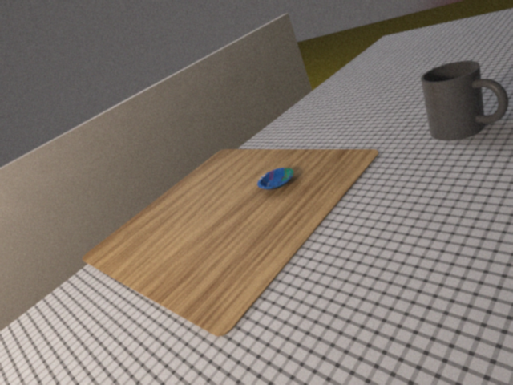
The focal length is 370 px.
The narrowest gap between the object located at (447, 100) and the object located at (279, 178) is 19.1 centimeters.
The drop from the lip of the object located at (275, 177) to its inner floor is 0.7 centimeters.
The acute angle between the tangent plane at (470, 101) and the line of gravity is 0 degrees.
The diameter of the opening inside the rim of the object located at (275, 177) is 4.7 centimeters.
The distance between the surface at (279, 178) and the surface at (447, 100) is 24.1 centimeters.
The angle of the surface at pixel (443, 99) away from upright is 0 degrees.
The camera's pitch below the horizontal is 27 degrees.
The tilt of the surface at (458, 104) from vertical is 0 degrees.
